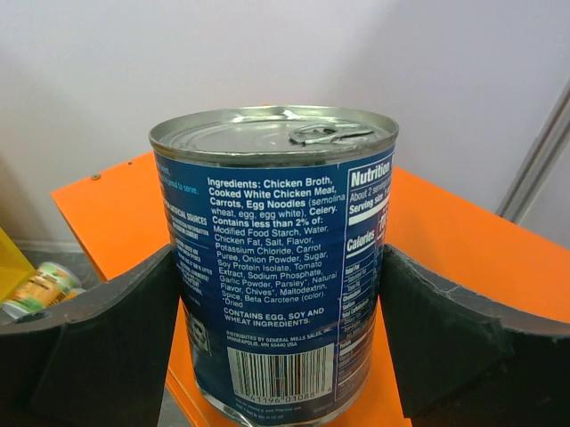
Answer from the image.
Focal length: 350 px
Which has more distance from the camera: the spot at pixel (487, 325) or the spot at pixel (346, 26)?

The spot at pixel (346, 26)

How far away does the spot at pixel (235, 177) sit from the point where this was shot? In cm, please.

9.0 centimetres

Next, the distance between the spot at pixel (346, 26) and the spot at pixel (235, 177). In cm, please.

42.1 centimetres

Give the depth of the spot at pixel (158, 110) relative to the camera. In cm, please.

50.7 centimetres

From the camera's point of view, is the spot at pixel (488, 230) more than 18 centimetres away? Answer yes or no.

Yes

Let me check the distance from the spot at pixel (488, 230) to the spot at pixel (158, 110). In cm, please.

45.2 centimetres

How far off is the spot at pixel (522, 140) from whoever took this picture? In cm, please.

54.4 centimetres

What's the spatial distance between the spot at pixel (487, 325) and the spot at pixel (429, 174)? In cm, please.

56.8 centimetres

